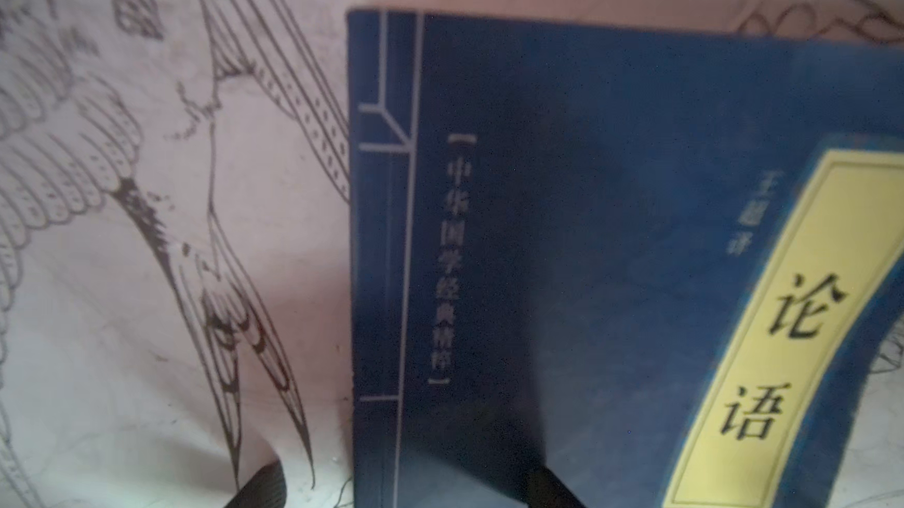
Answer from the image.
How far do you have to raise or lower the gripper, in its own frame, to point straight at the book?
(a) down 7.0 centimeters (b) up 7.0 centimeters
b

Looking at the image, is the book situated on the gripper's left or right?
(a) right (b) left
a

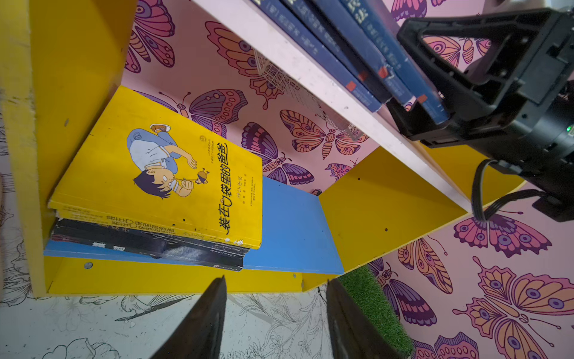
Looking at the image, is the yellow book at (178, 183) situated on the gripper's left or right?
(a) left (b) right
a

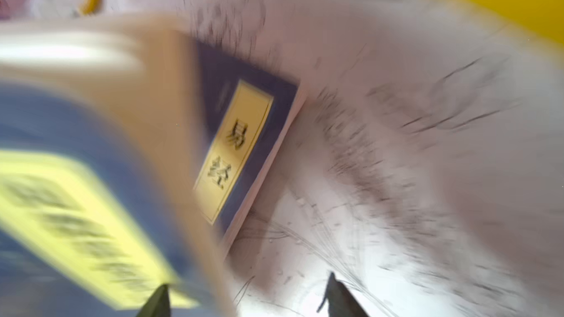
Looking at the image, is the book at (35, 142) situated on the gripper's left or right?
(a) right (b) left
b

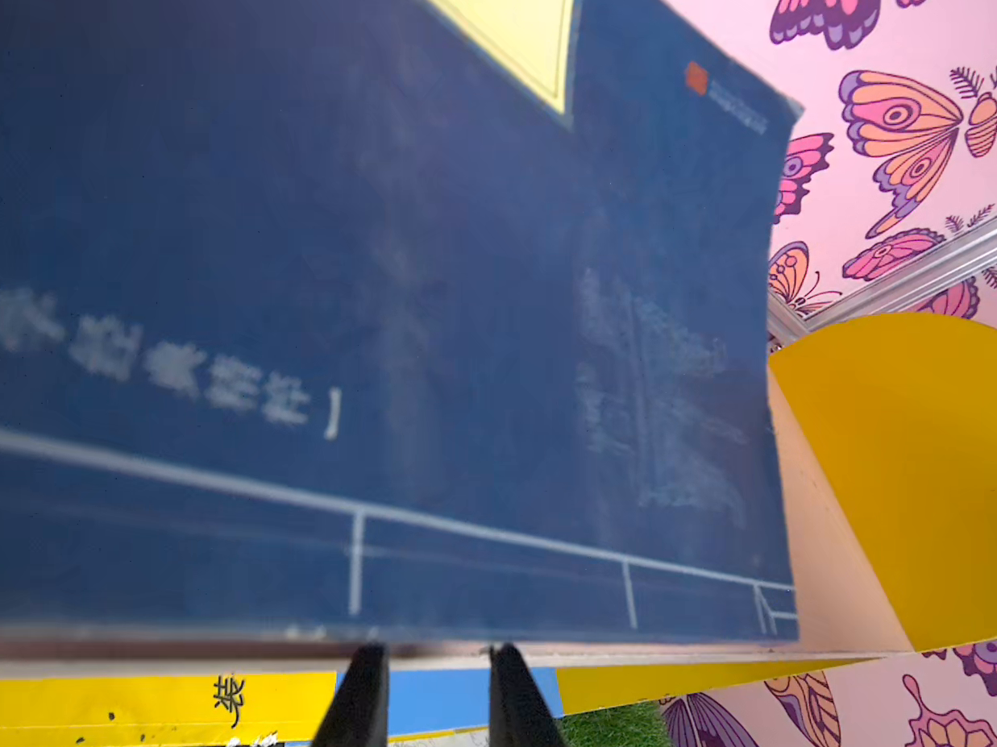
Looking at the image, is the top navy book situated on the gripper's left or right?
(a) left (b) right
a

